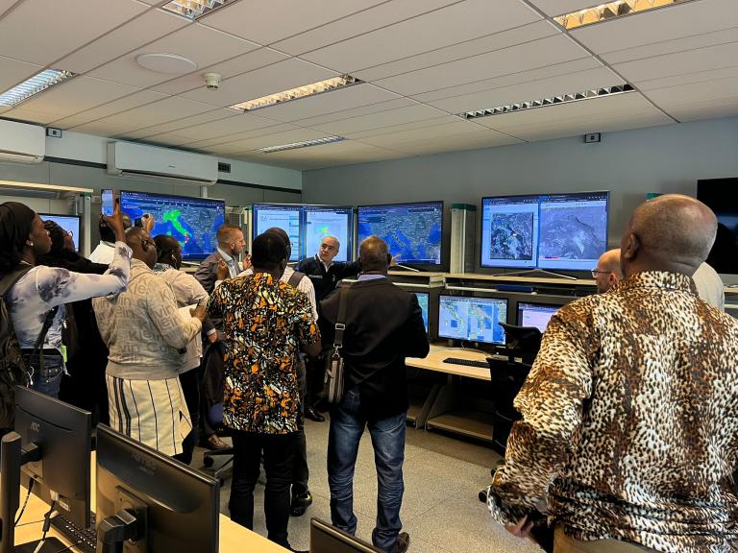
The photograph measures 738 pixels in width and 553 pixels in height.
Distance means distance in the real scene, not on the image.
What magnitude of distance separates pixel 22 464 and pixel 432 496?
2.33 meters

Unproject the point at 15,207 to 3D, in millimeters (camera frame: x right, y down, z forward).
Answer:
(-1261, -245, 2004)

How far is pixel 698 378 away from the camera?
1120mm

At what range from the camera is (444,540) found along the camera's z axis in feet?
8.93

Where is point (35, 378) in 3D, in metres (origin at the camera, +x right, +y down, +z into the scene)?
(-1.28, 0.39, 2.16)

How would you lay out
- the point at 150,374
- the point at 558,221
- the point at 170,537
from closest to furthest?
the point at 170,537 < the point at 150,374 < the point at 558,221

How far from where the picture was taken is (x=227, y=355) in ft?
7.36

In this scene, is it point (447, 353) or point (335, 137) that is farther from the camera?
point (335, 137)

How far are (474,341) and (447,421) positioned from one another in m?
0.65

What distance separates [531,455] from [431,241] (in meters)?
4.36

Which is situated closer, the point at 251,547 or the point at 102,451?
the point at 102,451

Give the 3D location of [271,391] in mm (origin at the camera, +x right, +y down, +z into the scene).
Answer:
(-379, 446, 2178)

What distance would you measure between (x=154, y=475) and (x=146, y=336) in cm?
136

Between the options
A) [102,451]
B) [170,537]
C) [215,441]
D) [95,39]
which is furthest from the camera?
[215,441]

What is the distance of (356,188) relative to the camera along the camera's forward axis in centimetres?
672

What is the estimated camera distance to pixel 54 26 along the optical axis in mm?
2736

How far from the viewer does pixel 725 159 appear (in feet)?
14.0

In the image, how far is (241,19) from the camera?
8.54 feet

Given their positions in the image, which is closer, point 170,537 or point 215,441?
point 170,537

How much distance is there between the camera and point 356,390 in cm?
241

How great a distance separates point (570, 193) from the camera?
15.0 feet

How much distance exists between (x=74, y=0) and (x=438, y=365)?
2.95 metres

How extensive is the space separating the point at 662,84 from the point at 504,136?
5.68ft
